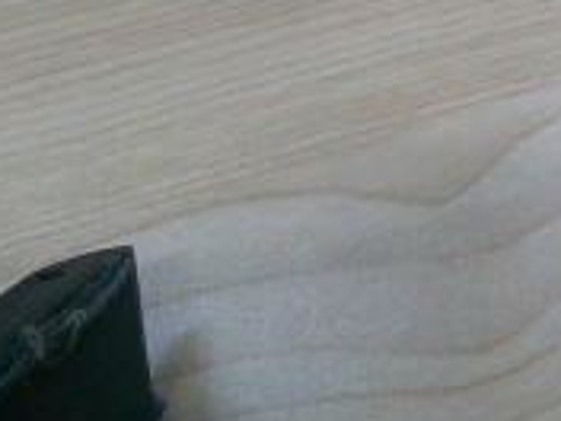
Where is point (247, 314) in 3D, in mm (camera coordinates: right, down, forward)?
(-5, 16, 105)

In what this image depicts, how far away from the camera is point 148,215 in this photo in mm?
116

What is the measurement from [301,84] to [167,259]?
0.04 meters

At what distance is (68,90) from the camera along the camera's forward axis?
0.431 feet

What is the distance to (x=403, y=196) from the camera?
110 millimetres

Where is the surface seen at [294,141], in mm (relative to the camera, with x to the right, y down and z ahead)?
(3, -11, 119)

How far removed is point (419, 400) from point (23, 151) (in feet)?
0.26

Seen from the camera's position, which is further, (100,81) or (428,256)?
(100,81)

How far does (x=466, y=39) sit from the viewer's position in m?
0.12

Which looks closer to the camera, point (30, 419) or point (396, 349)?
point (30, 419)

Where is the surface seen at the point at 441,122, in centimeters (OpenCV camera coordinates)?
(2.7, -1.5, 11.6)

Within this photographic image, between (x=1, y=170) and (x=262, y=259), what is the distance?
48 millimetres

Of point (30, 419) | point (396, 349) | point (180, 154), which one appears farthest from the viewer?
point (180, 154)

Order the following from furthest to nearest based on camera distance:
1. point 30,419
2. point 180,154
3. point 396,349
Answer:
point 180,154
point 396,349
point 30,419

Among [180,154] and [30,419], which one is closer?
[30,419]

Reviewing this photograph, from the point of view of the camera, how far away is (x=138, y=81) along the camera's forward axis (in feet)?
0.43

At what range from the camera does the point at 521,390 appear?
9.2 cm

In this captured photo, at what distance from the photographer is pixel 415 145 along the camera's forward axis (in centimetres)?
11.5

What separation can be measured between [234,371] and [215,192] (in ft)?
0.10

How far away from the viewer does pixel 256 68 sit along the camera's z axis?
0.418 feet

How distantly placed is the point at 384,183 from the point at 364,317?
0.076 ft

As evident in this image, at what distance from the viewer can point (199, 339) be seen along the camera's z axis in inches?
4.11
